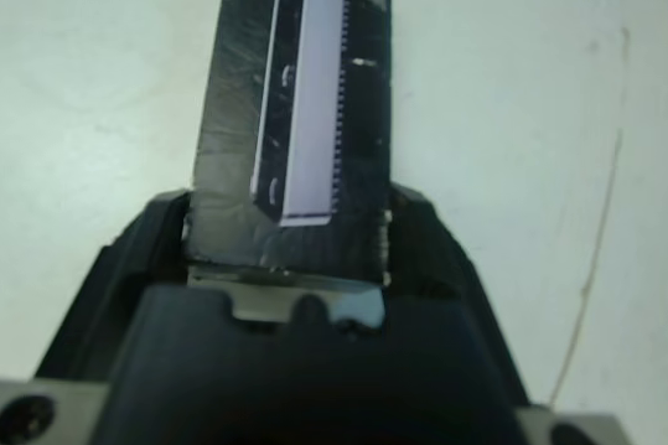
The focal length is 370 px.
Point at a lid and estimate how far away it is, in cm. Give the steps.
Location: (304, 114)
Edges: (205, 100), (390, 120)
Span in the image = sqrt((390 - 205)^2 + (120 - 100)^2) = 186 px
Physical span: about 5.3 cm
Distance from the camera = focal length * physical span / span in the image = 370 * 5.3 / 186 = 10.5 cm
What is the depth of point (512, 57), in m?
0.169
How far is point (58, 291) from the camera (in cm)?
11.1
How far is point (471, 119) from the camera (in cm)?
15.5
